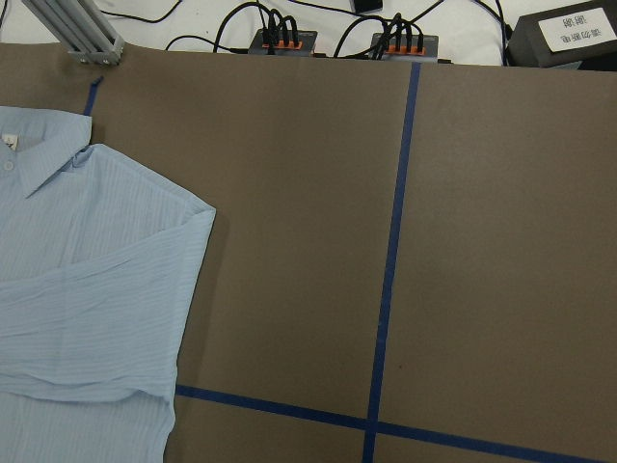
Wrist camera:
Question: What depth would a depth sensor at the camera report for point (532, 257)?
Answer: Close to 44.3 cm.

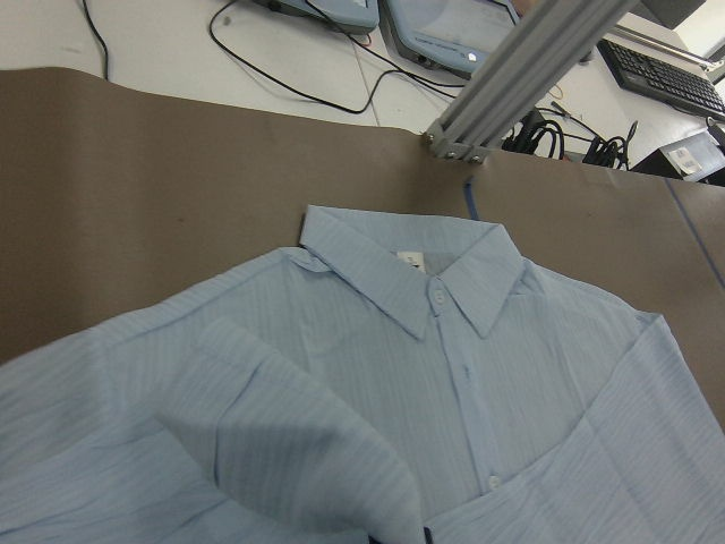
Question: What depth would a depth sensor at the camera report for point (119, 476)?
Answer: Close to 27.1 cm.

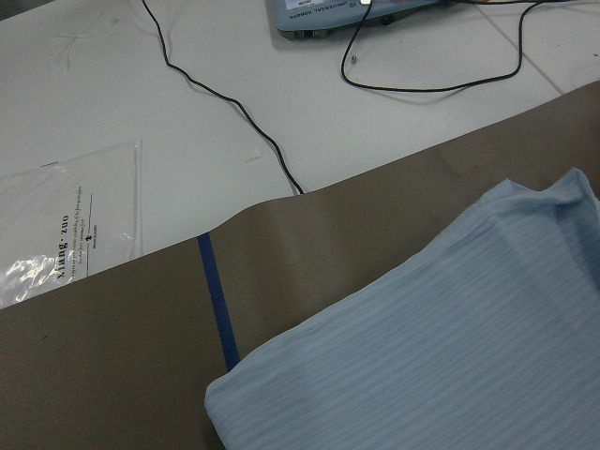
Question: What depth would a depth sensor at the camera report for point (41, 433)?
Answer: Close to 28.8 cm.

